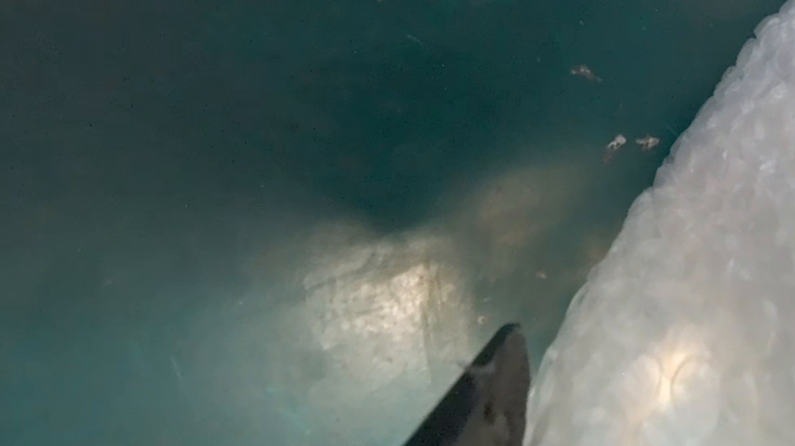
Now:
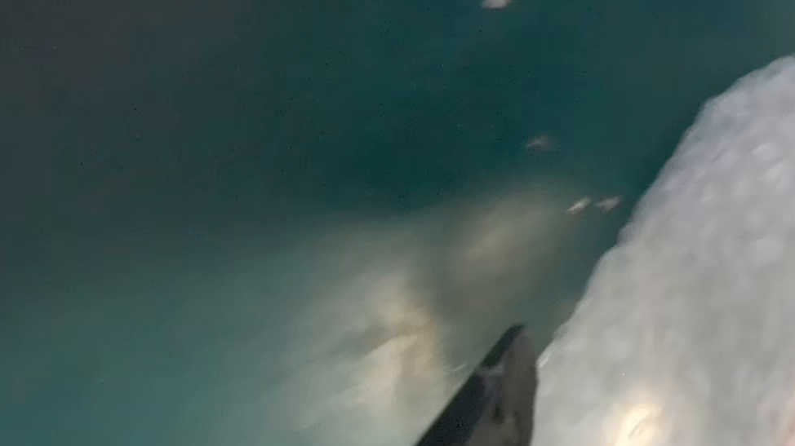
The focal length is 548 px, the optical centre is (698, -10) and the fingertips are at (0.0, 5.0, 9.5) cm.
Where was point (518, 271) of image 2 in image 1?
[549, 208]
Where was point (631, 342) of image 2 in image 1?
[673, 283]
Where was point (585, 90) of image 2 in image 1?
[632, 20]
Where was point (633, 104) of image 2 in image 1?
[679, 40]
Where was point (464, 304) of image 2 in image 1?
[490, 240]
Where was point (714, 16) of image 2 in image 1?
out of view
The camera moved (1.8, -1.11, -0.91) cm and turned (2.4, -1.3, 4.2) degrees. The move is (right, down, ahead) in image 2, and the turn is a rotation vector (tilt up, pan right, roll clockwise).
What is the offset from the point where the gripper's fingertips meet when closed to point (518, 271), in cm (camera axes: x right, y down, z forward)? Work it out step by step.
Match in image 1: (549, 208)
Lens distortion: small
Corrected for the turn = (549, 208) rotated by (-2.4, 1.3, -4.2) degrees = (577, 244)
Parallax in x = 577 - 518 = 59 px
Pixels from centre = 577 - 698 = -121 px
Depth = (focal length * move right - pixels from centre * move ahead) / parallax = (548 * 1.8 - (-121) * (-0.91)) / 59 = (986.4 - 110.11) / 59 = 876.29 / 59 = 14.9 cm
Right of the camera: about -4.8 cm
Down from the camera: about 7.1 cm
Offset = (right, down, depth) - fingertips = (-4.8, 7.1, 14.9) - (0.0, 5.0, 9.5) = (-4.8, 2.1, 5.4) cm
Between the fingers? no
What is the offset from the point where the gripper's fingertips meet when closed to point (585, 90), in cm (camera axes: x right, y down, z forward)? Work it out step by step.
Match in image 1: (632, 20)
Lens distortion: small
Corrected for the turn = (632, 20) rotated by (-2.4, 1.3, -4.2) degrees = (648, 47)
Parallax in x = 648 - 585 = 63 px
Pixels from centre = 648 - 698 = -50 px
Depth = (focal length * move right - pixels from centre * move ahead) / parallax = (548 * 1.8 - (-50) * (-0.91)) / 63 = (986.4 - 45.5) / 63 = 940.9 / 63 = 14.9 cm
Right of the camera: about -3.1 cm
Down from the camera: about 2.5 cm
Offset = (right, down, depth) - fingertips = (-3.1, 2.5, 14.9) - (0.0, 5.0, 9.5) = (-3.1, -2.5, 5.4) cm
Between the fingers? no
